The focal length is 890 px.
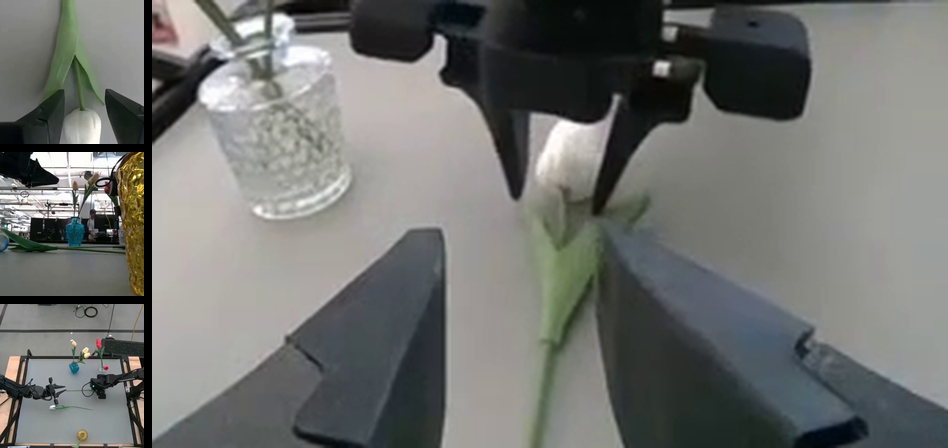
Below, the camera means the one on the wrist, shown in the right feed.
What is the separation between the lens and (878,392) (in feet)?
0.232

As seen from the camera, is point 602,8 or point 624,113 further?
point 624,113

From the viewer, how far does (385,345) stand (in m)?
0.074

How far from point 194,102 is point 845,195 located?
0.428 metres

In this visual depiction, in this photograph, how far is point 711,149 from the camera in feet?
1.525

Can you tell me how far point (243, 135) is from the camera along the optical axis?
439 mm

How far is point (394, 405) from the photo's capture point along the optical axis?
67 millimetres

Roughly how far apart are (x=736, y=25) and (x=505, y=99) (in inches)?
4.05

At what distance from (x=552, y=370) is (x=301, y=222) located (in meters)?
0.177

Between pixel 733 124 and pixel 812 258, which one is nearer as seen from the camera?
pixel 812 258

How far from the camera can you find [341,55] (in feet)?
2.022

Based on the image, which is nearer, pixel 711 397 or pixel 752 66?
pixel 711 397

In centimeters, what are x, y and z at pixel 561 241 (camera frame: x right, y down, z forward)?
(0.4, 0.8, 41.7)

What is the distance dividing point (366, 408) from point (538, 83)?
0.247 meters

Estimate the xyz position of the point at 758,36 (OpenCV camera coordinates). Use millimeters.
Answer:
(78, -72, 343)

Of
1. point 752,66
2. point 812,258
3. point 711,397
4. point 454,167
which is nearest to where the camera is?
point 711,397

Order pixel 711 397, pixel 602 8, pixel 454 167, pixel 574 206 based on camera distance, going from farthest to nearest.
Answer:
pixel 454 167, pixel 574 206, pixel 602 8, pixel 711 397

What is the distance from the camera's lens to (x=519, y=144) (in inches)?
15.63

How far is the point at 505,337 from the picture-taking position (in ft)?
1.239

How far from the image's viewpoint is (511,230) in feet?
1.429

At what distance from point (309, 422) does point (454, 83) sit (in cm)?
31.7

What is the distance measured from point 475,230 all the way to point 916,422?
0.377m

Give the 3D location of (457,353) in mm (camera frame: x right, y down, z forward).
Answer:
(-40, 53, 374)
